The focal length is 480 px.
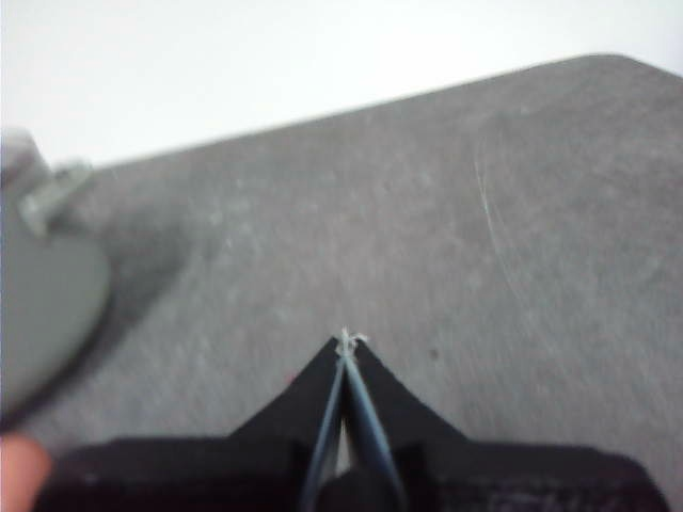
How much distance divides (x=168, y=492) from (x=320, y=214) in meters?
0.426

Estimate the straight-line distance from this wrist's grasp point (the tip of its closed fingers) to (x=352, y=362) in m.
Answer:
0.022

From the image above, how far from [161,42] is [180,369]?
0.511 meters

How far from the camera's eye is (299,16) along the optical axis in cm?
65.0

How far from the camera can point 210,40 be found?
659 mm

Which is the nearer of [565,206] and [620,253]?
[620,253]

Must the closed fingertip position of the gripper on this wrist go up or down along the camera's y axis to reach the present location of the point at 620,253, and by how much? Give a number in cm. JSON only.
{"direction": "up", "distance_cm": 2.7}

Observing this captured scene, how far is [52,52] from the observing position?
652 mm

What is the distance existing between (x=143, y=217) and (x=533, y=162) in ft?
1.410

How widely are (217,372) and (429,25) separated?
563 millimetres

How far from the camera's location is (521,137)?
1.729 ft

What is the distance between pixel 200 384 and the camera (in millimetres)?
313

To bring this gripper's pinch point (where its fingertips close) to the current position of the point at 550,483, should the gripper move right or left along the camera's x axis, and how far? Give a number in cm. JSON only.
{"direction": "right", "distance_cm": 2.2}

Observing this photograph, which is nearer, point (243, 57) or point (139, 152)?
point (243, 57)

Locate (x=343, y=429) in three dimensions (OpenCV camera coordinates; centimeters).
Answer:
(-0.2, 4.7, 12.8)

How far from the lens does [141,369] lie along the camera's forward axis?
1.104 feet

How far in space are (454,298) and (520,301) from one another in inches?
1.68

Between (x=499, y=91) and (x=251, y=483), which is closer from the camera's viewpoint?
(x=251, y=483)

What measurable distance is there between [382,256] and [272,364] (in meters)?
0.130

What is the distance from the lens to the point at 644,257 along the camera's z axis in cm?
32.6

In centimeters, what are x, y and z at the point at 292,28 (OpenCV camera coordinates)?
(-7.8, -30.8, 65.7)

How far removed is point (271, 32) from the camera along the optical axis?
2.162ft

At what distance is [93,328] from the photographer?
0.357 metres

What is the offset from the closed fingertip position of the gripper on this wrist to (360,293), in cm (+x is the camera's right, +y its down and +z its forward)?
(0.8, 0.3, 22.3)

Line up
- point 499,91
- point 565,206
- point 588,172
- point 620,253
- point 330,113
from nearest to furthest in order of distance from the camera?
point 620,253
point 565,206
point 588,172
point 499,91
point 330,113

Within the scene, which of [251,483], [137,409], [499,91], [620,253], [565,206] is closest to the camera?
[251,483]

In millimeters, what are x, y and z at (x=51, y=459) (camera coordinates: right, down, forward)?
(-178, 122, 287)
